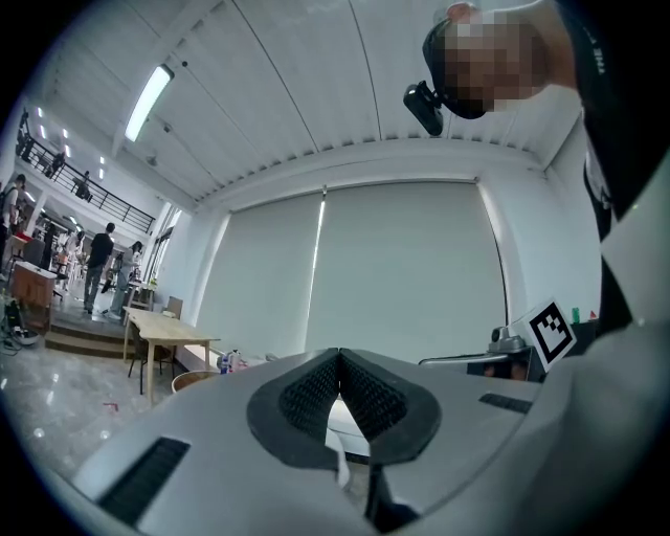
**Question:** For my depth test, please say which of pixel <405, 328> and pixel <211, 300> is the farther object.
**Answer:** It's pixel <211, 300>.

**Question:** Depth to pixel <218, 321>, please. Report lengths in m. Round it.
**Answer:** Depth: 1.7m.

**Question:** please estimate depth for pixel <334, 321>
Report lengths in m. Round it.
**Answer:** Roughly 1.3m from the viewpoint.

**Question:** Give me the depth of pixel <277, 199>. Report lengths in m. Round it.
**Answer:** I'd say 2.0m.

